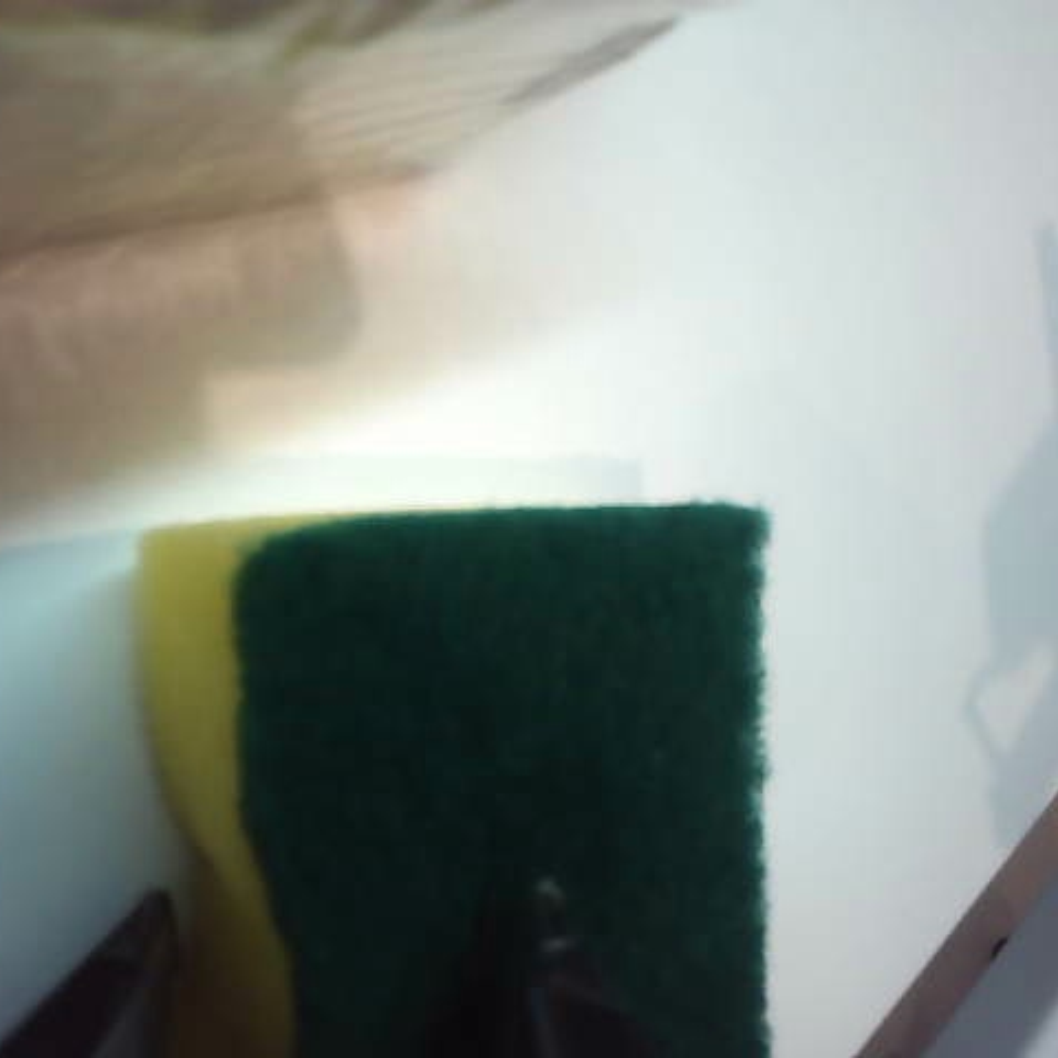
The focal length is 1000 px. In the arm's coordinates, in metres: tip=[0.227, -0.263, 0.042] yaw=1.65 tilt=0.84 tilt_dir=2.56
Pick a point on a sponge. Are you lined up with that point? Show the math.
Sponge: at (494, 748)
Spot straight below the gripper: (346, 932)
Gap right in the image: about 0.006 m
Gap up in the image: about 0.018 m
Image right, in the arm's axes = (cos(yaw), sin(yaw)) = (cos(1.65), sin(1.65)) = (-0.079, 0.997)
Image up, in the arm's axes = (-sin(yaw), cos(yaw)) = (-0.997, -0.079)
Move = gap right * image right + gap up * image up = 0.006 * (-0.079, 0.997) + 0.018 * (-0.997, -0.079) = (-0.018, 0.005) m
New position = tip + move = (0.227, -0.263) + (-0.018, 0.005) = (0.209, -0.258) m
Distance to move = sqrt((-0.018)^2 + 0.005^2) = 0.019 m
Lined up (within 0.02 m)? 0.019 < 0.02, so yes
